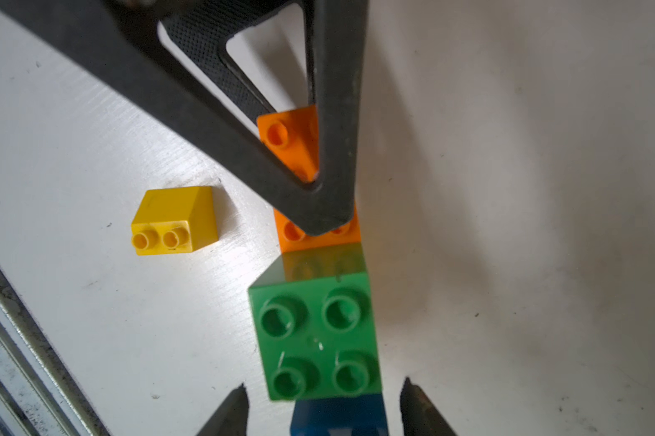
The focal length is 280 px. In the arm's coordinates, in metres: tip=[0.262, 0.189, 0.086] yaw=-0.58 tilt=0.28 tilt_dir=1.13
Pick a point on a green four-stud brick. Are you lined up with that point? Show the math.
Green four-stud brick: pixel (316, 338)
Spot straight below the gripper: (319, 407)
Gap right in the picture ≈ 0.000 m
Gap up in the picture ≈ 0.030 m
Picture right, in the arm's axes = (cos(yaw), sin(yaw)) = (cos(-0.58), sin(-0.58)) = (0.836, -0.548)
Picture up, in the arm's axes = (-sin(yaw), cos(yaw)) = (0.548, 0.836)
Move = gap right · picture right + gap up · picture up = 0.000 · (0.836, -0.548) + 0.030 · (0.548, 0.836) = (0.016, 0.025) m
Target = tip + move = (0.262, 0.189) + (0.016, 0.025) = (0.278, 0.214) m
Length of the move = √(0.016² + 0.025²) = 0.030 m
Lined up (within 0.02 m)? 0.030 ≥ 0.02, so no
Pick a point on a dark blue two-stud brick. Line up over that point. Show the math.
Dark blue two-stud brick: pixel (340, 433)
Spot straight below the gripper: (319, 407)
Gap right in the picture ≈ 0.007 m
Gap up in the picture ≈ -0.004 m
Picture right, in the arm's axes = (cos(yaw), sin(yaw)) = (cos(-0.58), sin(-0.58)) = (0.836, -0.548)
Picture up, in the arm's axes = (-sin(yaw), cos(yaw)) = (0.548, 0.836)
Move = gap right · picture right + gap up · picture up = 0.007 · (0.836, -0.548) + (-0.004) · (0.548, 0.836) = (0.004, -0.007) m
Target = tip + move = (0.262, 0.189) + (0.004, -0.007) = (0.266, 0.182) m
Length of the move = √(0.004² + (-0.007)²) = 0.008 m
Lined up before the move (within 0.02 m)? 0.008 < 0.02, so yes
